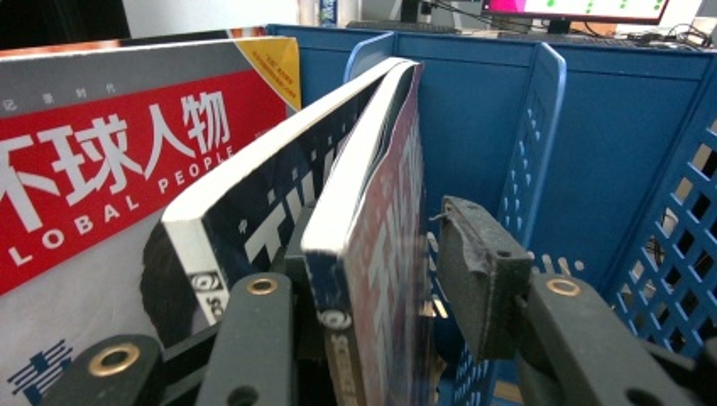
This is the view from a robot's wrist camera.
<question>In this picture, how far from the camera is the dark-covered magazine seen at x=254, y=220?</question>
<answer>6.7 centimeters</answer>
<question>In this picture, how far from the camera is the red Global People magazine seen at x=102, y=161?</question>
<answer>13.5 centimeters</answer>
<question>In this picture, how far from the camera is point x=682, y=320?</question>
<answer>17.1 centimeters</answer>
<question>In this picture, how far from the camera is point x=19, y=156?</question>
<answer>11.1 centimeters</answer>
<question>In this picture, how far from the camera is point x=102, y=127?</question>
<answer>13.4 centimeters</answer>
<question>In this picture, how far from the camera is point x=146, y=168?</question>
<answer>15.3 centimeters</answer>
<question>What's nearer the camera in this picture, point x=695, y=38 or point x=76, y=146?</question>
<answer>point x=76, y=146</answer>
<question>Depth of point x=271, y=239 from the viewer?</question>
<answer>7.4 centimeters</answer>
